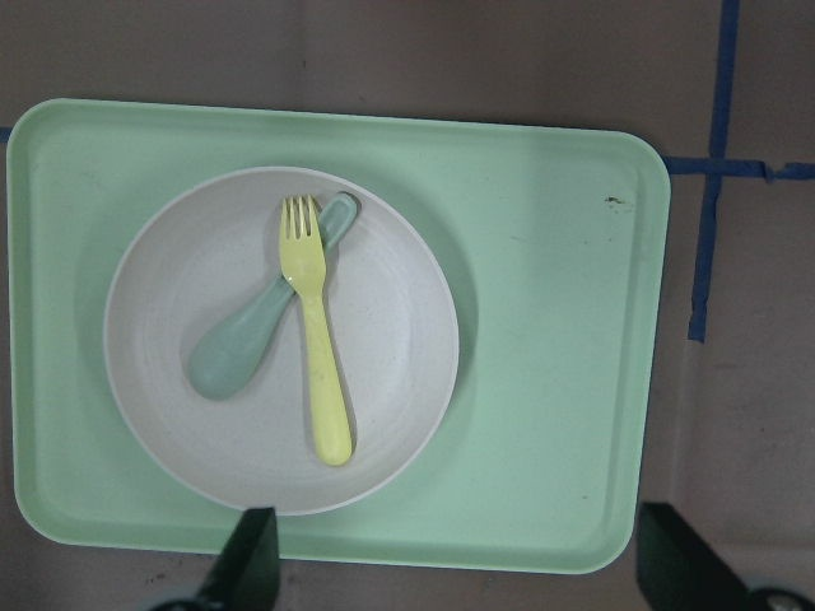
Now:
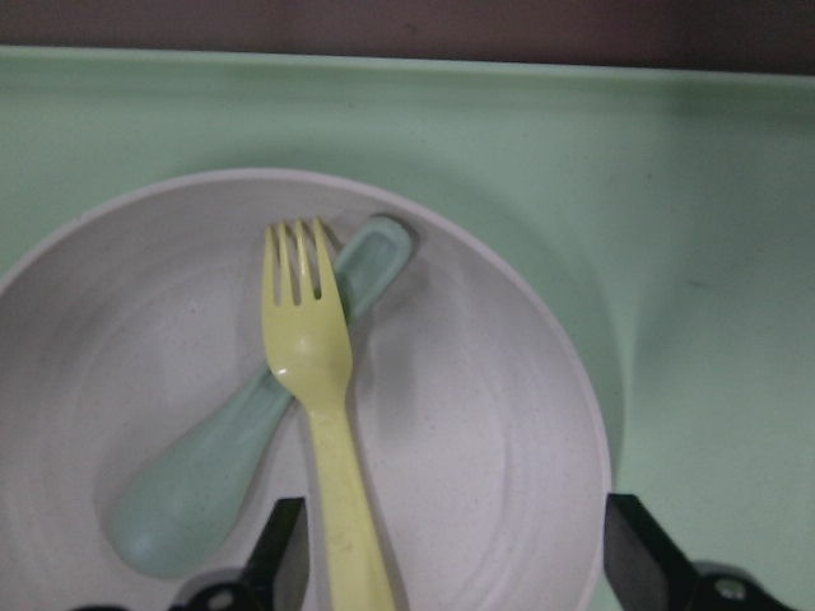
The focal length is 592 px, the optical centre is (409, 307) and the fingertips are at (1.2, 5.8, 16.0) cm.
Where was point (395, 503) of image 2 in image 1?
[348, 357]
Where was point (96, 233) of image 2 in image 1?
[196, 199]
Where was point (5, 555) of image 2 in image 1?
[132, 379]
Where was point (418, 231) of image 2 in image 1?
[361, 201]
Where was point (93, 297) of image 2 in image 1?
[189, 235]
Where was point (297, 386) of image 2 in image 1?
[296, 284]
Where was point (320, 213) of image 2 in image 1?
[311, 191]
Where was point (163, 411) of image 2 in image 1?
[222, 300]
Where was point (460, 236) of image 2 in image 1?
[381, 203]
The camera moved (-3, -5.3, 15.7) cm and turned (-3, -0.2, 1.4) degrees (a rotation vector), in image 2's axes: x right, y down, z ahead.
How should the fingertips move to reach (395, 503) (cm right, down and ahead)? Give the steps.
Match in image 1: (348, 357)
Lens distortion: small
Corrected for the turn = (348, 357) rotated by (3, 0.2, -1.4) degrees = (351, 327)
Shift in y = 327 - 503 = -176 px
Pixels from centre = 327 - 307 = 20 px
Depth = (focal length × move down - pixels from centre × move ahead) / shift = (592 × (-5.3) - 20 × 15.7) / (-176) = (-3137.6 - 314) / (-176) = -3451.6 / (-176) = 19.6 cm
Right of the camera = (x - centre x) × depth / focal length = (395 - 409) × 19.6 / 592 = -0.5 cm
Down from the camera = (y - centre y) × depth / focal length = (503 - 307) × 19.6 / 592 = 6.5 cm
Offset = (right, down, depth) - fingertips = (-0.5, 6.5, 19.6) - (1.2, 5.8, 16.0) = (-1.7, 0.7, 3.6) cm
Between the fingers? no
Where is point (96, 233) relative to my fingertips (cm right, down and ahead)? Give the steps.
Match in image 1: (196, 199)
Lens distortion: small
Corrected for the turn = (196, 199) rotated by (3, 0.2, -1.4) degrees = (193, 172)
Shift in x = 193 - 96 = 97 px
Pixels from centre = 193 - 409 = -216 px
Depth = (focal length × move right - pixels from centre × move ahead) / shift = (592 × (-3) - (-216) × 15.7) / 97 = (-1776 - (-3391.2)) / 97 = 1615.2 / 97 = 16.7 cm
Right of the camera = (x - centre x) × depth / focal length = (96 - 409) × 16.7 / 592 = -8.8 cm
Down from the camera = (y - centre y) × depth / focal length = (233 - 307) × 16.7 / 592 = -2.1 cm
Offset = (right, down, depth) - fingertips = (-8.8, -2.1, 16.7) - (1.2, 5.8, 16.0) = (-10.0, -7.9, 0.7) cm
Between the fingers? no
